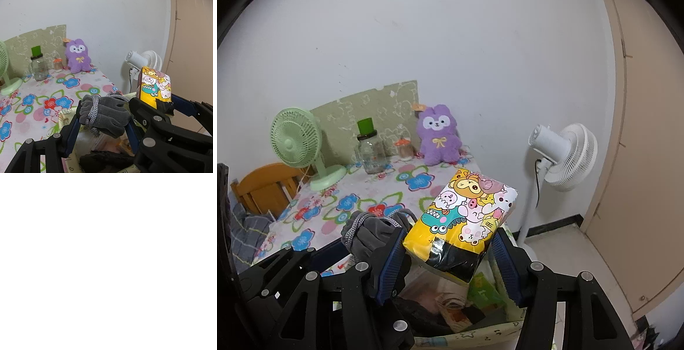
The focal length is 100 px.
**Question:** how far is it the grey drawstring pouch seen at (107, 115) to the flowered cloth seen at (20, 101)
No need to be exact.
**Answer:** 0.43 m

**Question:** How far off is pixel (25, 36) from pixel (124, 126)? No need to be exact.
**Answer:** 0.67 m

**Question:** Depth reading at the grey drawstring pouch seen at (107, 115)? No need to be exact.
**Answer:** 0.10 m

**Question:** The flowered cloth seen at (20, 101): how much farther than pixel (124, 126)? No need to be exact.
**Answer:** 0.21 m

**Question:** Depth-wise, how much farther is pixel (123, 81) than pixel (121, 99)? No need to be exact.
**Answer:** 0.85 m

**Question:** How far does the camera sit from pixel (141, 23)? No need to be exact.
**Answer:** 0.69 m

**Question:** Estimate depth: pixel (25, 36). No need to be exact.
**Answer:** 0.39 m

